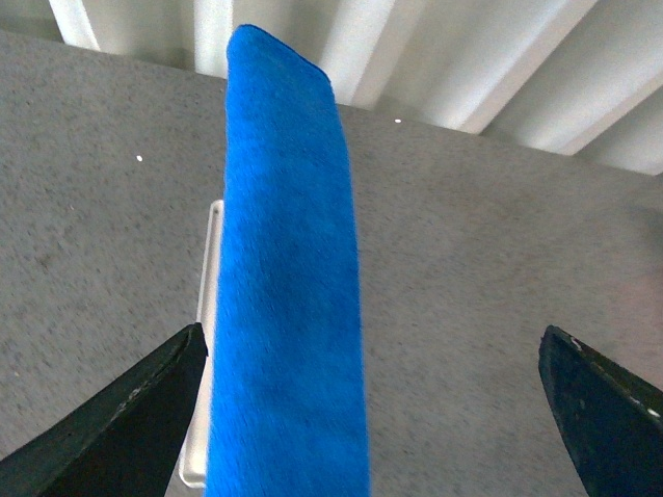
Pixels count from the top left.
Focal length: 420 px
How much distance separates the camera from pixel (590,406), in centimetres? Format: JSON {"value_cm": 8.2}
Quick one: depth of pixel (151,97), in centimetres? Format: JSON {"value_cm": 44.8}
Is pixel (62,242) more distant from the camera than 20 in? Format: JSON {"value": false}
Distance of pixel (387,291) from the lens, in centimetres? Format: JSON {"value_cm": 41.8}
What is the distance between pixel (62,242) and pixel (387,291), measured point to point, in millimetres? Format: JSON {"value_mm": 297}
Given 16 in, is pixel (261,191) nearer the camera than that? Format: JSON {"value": true}
